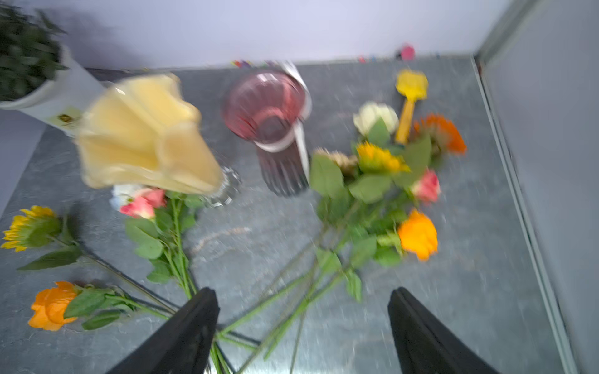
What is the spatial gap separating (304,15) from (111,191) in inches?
22.41

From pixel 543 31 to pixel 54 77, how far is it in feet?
3.033

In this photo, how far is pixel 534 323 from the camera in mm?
332

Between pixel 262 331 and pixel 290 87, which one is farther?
pixel 262 331

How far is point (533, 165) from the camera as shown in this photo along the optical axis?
38.7cm

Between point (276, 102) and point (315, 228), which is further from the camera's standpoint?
point (315, 228)

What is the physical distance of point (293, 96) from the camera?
0.839 feet

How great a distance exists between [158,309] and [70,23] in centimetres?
65.0

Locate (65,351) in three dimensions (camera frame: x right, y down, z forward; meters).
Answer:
(-0.424, 0.286, 0.379)

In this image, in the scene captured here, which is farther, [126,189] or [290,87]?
[126,189]

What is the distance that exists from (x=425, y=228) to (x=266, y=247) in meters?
0.281

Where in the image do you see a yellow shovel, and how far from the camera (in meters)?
(412,88), 0.468 meters

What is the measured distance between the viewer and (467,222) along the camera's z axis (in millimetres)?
390

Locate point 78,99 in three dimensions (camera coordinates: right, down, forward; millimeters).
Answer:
(-479, -164, 451)

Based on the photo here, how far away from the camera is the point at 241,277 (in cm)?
39.2

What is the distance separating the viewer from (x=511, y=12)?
0.428 meters

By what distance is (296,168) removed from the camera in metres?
0.353

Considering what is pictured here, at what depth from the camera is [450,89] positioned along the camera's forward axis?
48.9 cm
